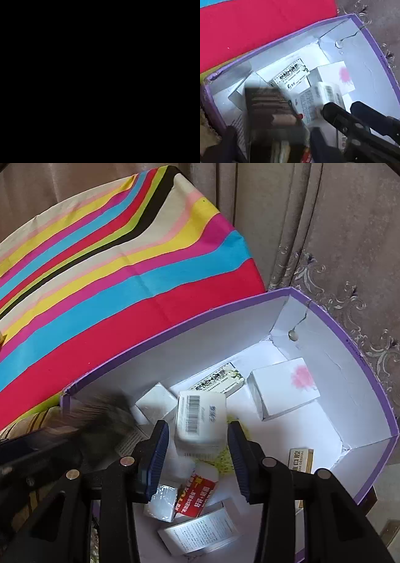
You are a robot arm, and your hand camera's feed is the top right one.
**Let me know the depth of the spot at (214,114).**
13.8 cm.

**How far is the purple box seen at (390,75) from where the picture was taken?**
34.7 cm.

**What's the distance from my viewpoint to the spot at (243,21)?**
19.7 cm.

